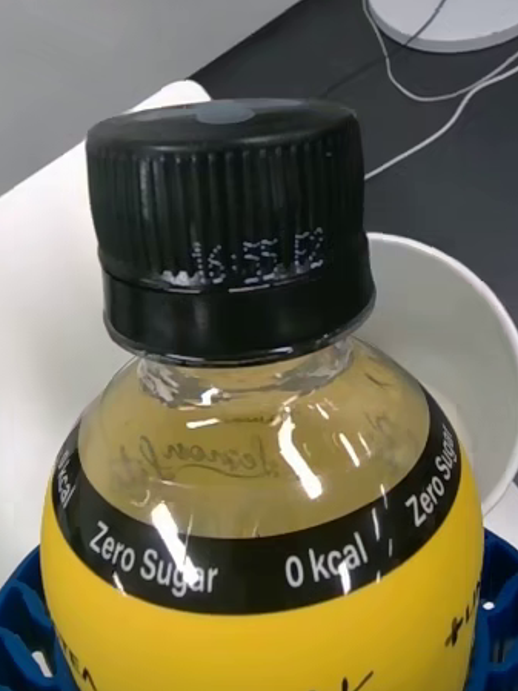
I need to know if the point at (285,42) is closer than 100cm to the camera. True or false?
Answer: false
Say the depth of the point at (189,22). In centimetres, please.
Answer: 174.3cm
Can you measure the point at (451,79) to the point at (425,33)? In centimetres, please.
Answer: 16.6cm
